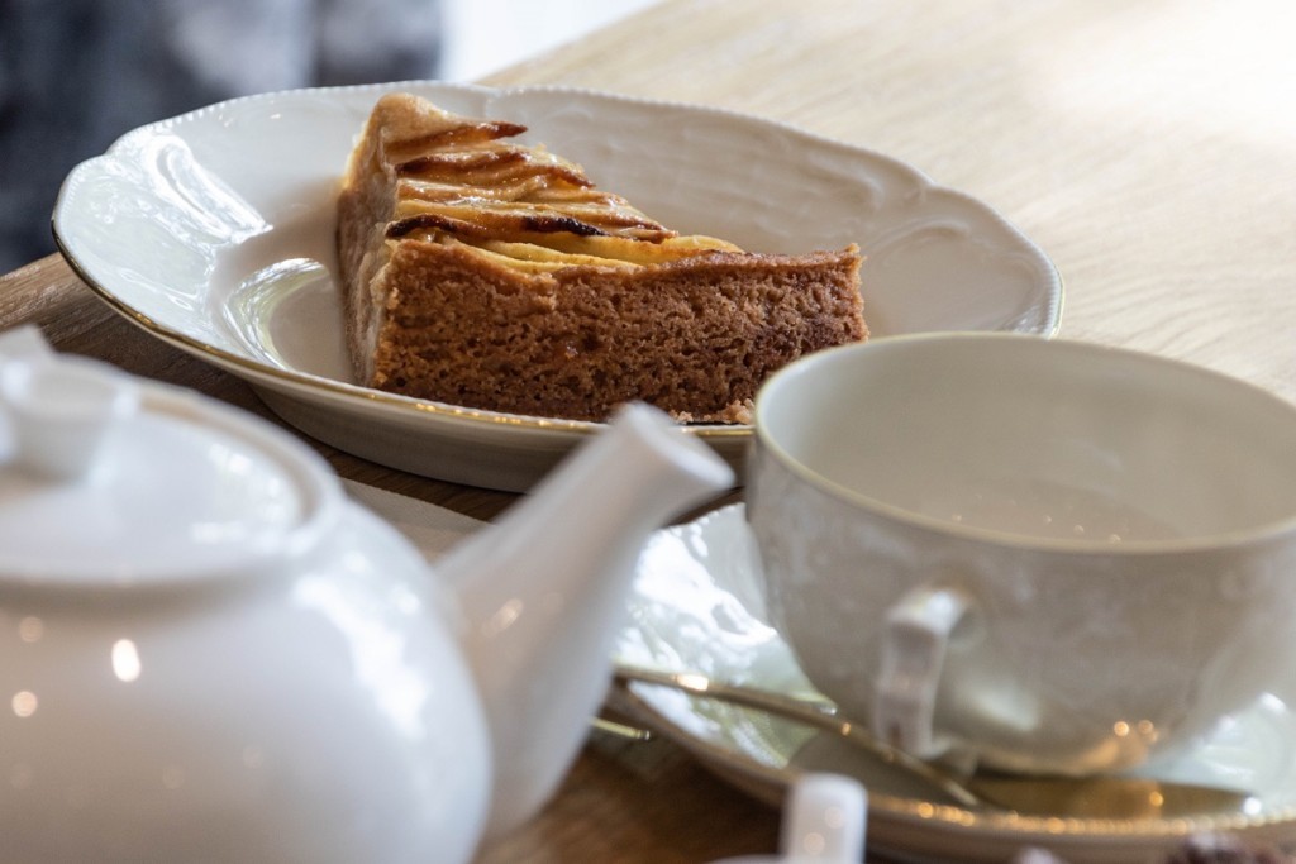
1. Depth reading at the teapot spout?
32.9 centimeters
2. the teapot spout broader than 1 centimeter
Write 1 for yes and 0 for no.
1
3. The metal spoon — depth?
36.3 centimeters
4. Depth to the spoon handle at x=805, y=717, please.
37.2 centimeters
